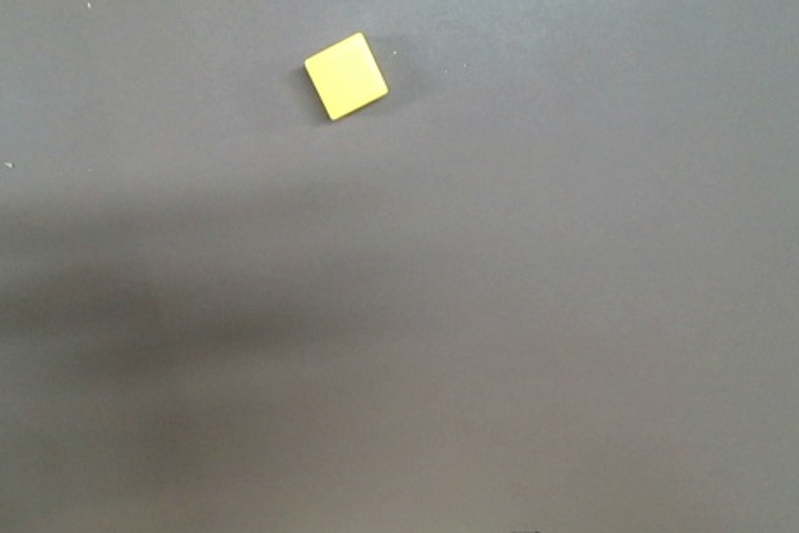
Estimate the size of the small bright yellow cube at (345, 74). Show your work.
Physical span ≈ 4.9 cm
Endpoints: (332, 47), (361, 106)
Span in pixels = √((361 - 332)² + (106 - 47)²) = 66 px
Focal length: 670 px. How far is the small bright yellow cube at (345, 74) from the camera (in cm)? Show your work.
Depth = focal length · physical span / span in pixels = 670 · 4.9 / 66 = 49.7 cm
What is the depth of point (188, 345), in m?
0.634
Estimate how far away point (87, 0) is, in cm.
54.2
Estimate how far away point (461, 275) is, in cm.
61.1
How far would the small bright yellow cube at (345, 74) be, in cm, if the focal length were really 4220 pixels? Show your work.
Depth = focal length · physical span / span in pixels = 4220 · 4.9 / 66 = 313.3 cm
